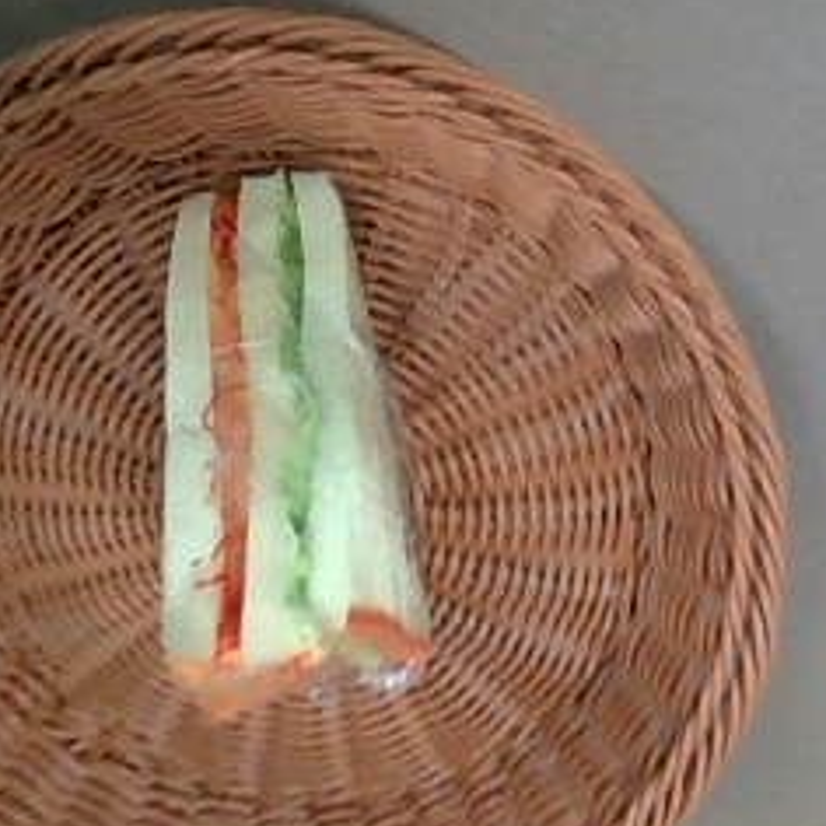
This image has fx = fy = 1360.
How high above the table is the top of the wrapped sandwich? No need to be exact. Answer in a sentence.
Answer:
Its top is 13 cm up.
